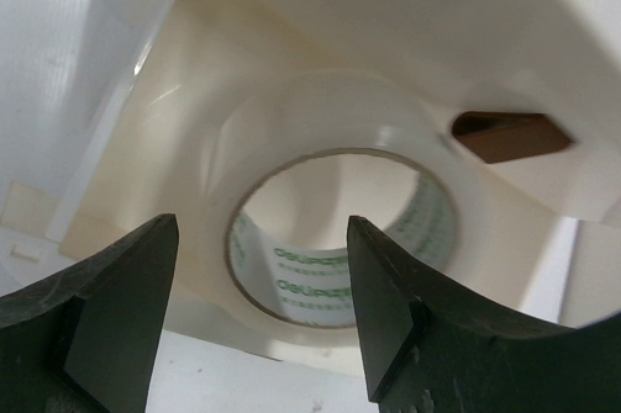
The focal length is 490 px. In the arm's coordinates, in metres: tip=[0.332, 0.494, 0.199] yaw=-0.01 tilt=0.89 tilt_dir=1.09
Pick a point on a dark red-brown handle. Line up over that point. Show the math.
Dark red-brown handle: at (510, 134)
Where the gripper would land: (242, 218)
Gap right in the image ~ 0.077 m
Gap up in the image ~ 0.028 m
Image right, in the arm's axes = (cos(yaw), sin(yaw)) = (cos(-0.01), sin(-0.01)) = (1.000, -0.010)
Image up, in the arm's axes = (-sin(yaw), cos(yaw)) = (0.010, 1.000)
Move = gap right * image right + gap up * image up = 0.077 * (1.000, -0.010) + 0.028 * (0.010, 1.000) = (0.077, 0.027) m
New position = tip + move = (0.332, 0.494) + (0.077, 0.027) = (0.409, 0.521) m
Length of the move = sqrt(0.077**2 + 0.027**2) = 0.082 m
Already lined up (within 0.02 m)? 0.082 >= 0.02, so no
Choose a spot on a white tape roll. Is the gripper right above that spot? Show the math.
White tape roll: at (335, 231)
Where the gripper would land: (242, 218)
Gap right in the image ~ 0.146 m
Gap up in the image ~ -0.056 m
Image right, in the arm's axes = (cos(yaw), sin(yaw)) = (cos(-0.01), sin(-0.01)) = (1.000, -0.010)
Image up, in the arm's axes = (-sin(yaw), cos(yaw)) = (0.010, 1.000)
Move = gap right * image right + gap up * image up = 0.146 * (1.000, -0.010) + (-0.056) * (0.010, 1.000) = (0.145, -0.057) m
New position = tip + move = (0.332, 0.494) + (0.145, -0.057) = (0.477, 0.437) m
Length of the move = sqrt(0.145**2 + (-0.057)**2) = 0.156 m
Lined up (within 0.02 m)? 0.156 >= 0.02, so no
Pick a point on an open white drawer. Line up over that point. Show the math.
Open white drawer: at (152, 125)
Where the gripper would land: (242, 218)
Gap right in the image ~ 0.011 m (measured parallel to the ground, though from here the point appears left of the landing spot)
Gap up in the image ~ 0.027 m
Image right, in the arm's axes = (cos(yaw), sin(yaw)) = (cos(-0.01), sin(-0.01)) = (1.000, -0.010)
Image up, in the arm's axes = (-sin(yaw), cos(yaw)) = (0.010, 1.000)
Move = gap right * image right + gap up * image up = 0.011 * (1.000, -0.010) + 0.027 * (0.010, 1.000) = (0.011, 0.027) m
New position = tip + move = (0.332, 0.494) + (0.011, 0.027) = (0.343, 0.521) m
Length of the move = sqrt(0.011**2 + 0.027**2) = 0.029 m
Already lined up (within 0.02 m)? 0.029 >= 0.02, so no
